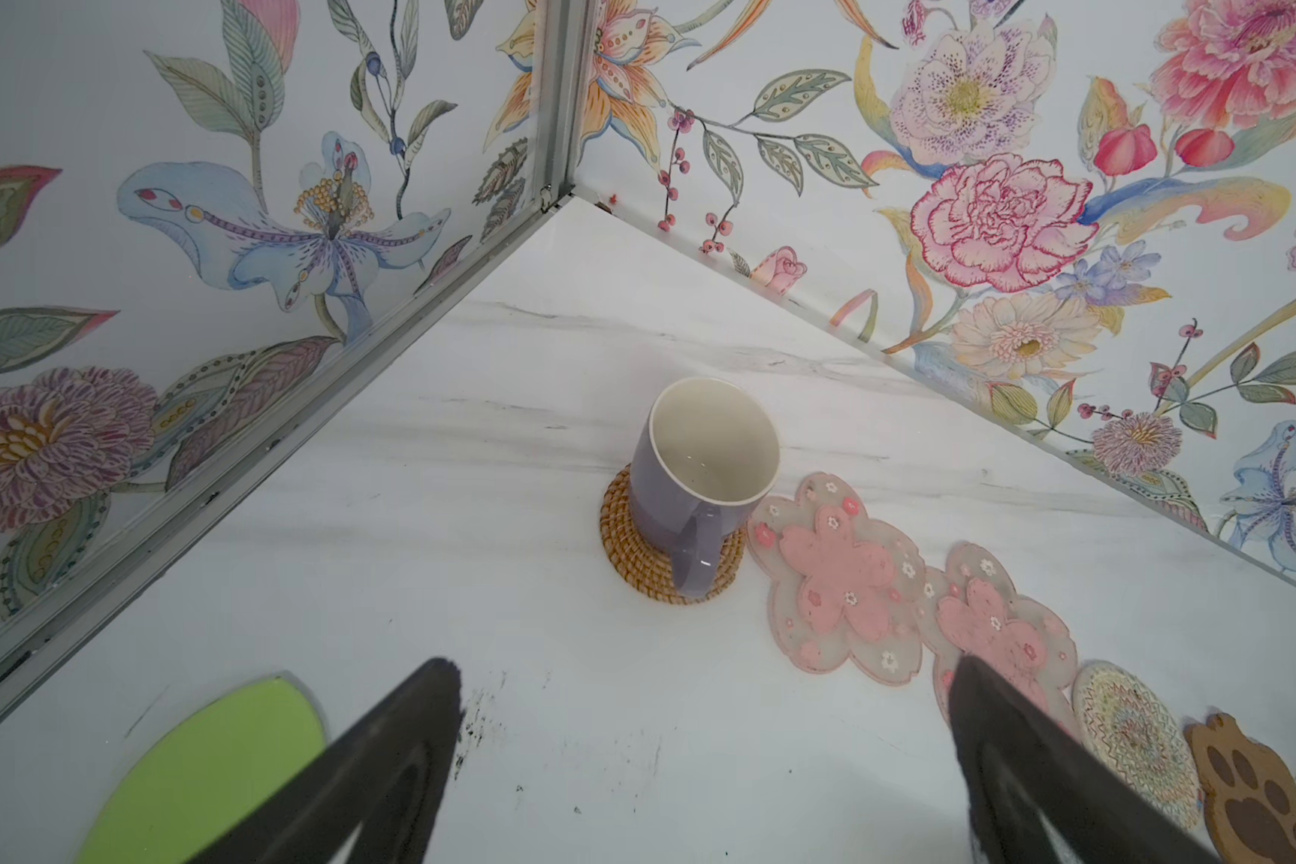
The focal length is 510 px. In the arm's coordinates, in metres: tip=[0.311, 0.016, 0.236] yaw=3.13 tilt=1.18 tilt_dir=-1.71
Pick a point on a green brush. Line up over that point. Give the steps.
Green brush: pixel (209, 767)
Going straight down, the gripper lands at: (560, 799)
Gap right in the picture ≈ -0.152 m
Gap up in the picture ≈ 0.007 m
Picture right, in the arm's axes = (cos(yaw), sin(yaw)) = (cos(3.13), sin(3.13)) = (-1.000, 0.012)
Picture up, in the arm's axes = (-sin(yaw), cos(yaw)) = (-0.012, -1.000)
Move = gap right * picture right + gap up * picture up = -0.152 * (-1.000, 0.012) + 0.007 * (-0.012, -1.000) = (0.152, -0.009) m
Target = tip + move = (0.311, 0.016) + (0.152, -0.009) = (0.463, 0.007) m
Distance to move = sqrt(0.152^2 + (-0.009)^2) = 0.152 m
Already lined up (within 0.02 m)? 0.152 >= 0.02, so no
